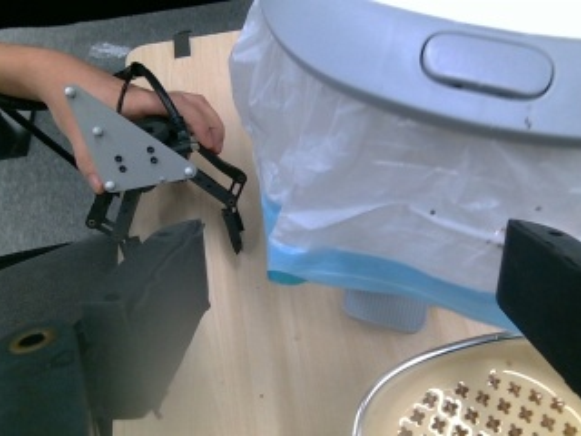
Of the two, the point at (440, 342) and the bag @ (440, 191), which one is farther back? the point at (440, 342)
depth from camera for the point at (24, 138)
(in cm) 134.5 cm
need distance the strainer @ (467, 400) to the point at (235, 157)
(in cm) 31.3 cm
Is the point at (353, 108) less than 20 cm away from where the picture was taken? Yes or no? yes
